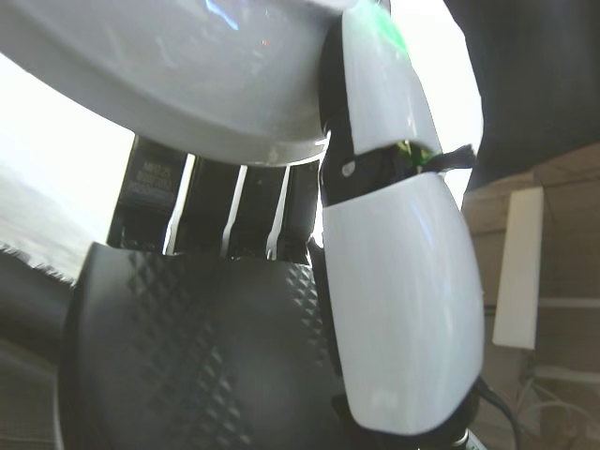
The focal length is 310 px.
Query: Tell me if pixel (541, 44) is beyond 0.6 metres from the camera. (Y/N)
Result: Y.
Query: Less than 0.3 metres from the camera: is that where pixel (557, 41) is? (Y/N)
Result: N.
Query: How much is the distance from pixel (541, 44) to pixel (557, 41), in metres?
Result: Around 0.034 metres, point to point.
